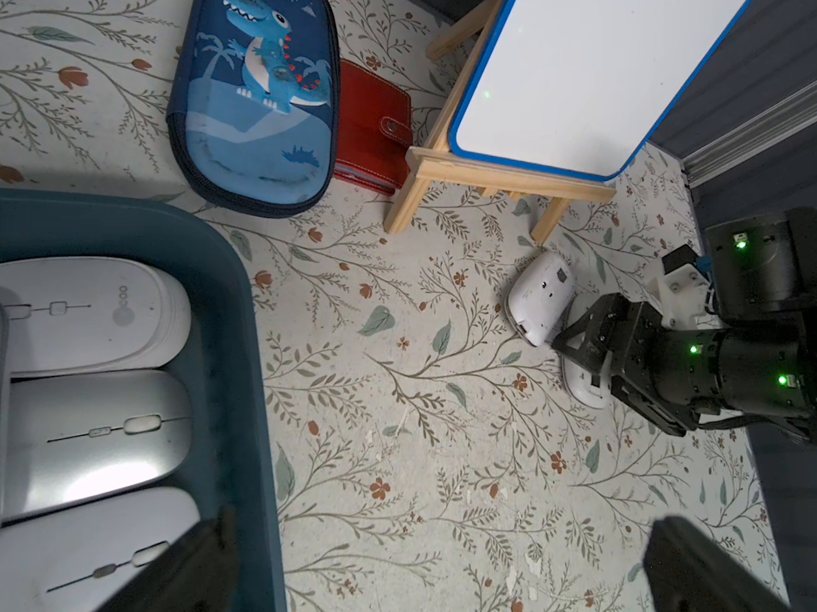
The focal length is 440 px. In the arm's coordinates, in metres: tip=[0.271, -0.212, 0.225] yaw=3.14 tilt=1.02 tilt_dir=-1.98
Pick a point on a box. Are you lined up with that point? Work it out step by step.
Box: at (243, 307)
Where the gripper would land, going straight down: (267, 522)
Gap right in the picture ≈ -0.029 m
Gap up in the picture ≈ 0.096 m
Picture right, in the arm's axes = (cos(yaw), sin(yaw)) = (cos(3.14), sin(3.14)) = (-1.000, 0.002)
Picture up, in the arm's axes = (-sin(yaw), cos(yaw)) = (-0.002, -1.000)
Move = gap right · picture right + gap up · picture up = -0.029 · (-1.000, 0.002) + 0.096 · (-0.002, -1.000) = (0.029, -0.096) m
Target = tip + move = (0.271, -0.212) + (0.029, -0.096) = (0.300, -0.308) m
Distance to move = √(0.029² + (-0.096)²) = 0.100 m
Lined up (within 0.02 m)? 0.100 ≥ 0.02, so no
